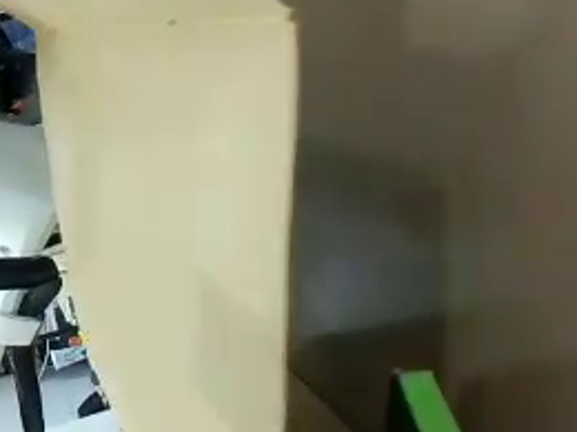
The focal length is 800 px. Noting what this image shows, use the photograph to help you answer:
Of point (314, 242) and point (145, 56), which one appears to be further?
point (314, 242)

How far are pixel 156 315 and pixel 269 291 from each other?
0.080m

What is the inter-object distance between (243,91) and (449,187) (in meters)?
0.092

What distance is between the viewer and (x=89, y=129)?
242 millimetres

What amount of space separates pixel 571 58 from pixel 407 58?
63 mm

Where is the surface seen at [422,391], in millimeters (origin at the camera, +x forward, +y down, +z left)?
(136, 30, -24)

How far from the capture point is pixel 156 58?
0.162 metres

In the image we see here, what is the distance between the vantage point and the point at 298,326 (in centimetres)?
35.6

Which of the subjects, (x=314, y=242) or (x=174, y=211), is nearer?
(x=174, y=211)

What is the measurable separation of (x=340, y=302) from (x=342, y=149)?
0.220 ft

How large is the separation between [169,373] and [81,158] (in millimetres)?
90

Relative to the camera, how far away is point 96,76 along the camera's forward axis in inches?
8.54

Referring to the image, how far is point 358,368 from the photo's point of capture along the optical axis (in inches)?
11.91

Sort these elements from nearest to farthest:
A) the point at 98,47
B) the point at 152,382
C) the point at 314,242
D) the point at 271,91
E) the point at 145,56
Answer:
the point at 271,91, the point at 145,56, the point at 98,47, the point at 152,382, the point at 314,242

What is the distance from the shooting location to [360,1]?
0.217 meters

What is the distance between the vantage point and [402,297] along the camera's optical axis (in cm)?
24.9

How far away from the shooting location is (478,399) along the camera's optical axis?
22.2 centimetres

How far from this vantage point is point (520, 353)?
0.642 ft

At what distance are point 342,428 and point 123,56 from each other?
0.196 metres

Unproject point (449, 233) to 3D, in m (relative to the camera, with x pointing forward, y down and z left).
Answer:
(0.214, 0.005, -0.043)

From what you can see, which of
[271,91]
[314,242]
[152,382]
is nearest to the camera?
[271,91]

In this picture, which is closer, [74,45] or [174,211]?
[174,211]

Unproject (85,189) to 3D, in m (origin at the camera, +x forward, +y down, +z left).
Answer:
(0.267, -0.009, 0.069)
